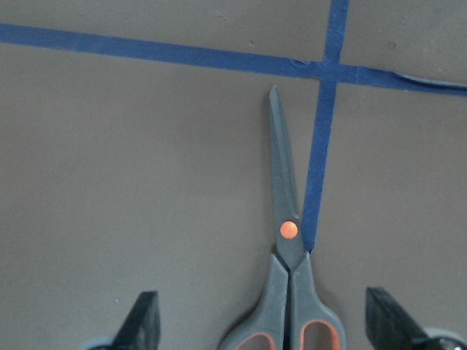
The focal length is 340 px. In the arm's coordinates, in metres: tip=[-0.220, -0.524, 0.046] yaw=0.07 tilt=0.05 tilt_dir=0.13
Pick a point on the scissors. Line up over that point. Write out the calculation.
Scissors: at (289, 306)
Where the gripper would land: (251, 264)
Error right in the image ≈ 0.022 m
Error up in the image ≈ -0.026 m
Image right, in the arm's axes = (cos(yaw), sin(yaw)) = (cos(0.07), sin(0.07)) = (0.998, 0.070)
Image up, in the arm's axes = (-sin(yaw), cos(yaw)) = (-0.070, 0.998)
Move = error right * image right + error up * image up = 0.022 * (0.998, 0.070) + (-0.026) * (-0.070, 0.998) = (0.024, -0.024) m
Target = tip + move = (-0.220, -0.524) + (0.024, -0.024) = (-0.196, -0.548) m
Length of the move = sqrt(0.024^2 + (-0.024)^2) = 0.034 m
Lined up to begin with (within 0.02 m)? 0.034 >= 0.02, so no
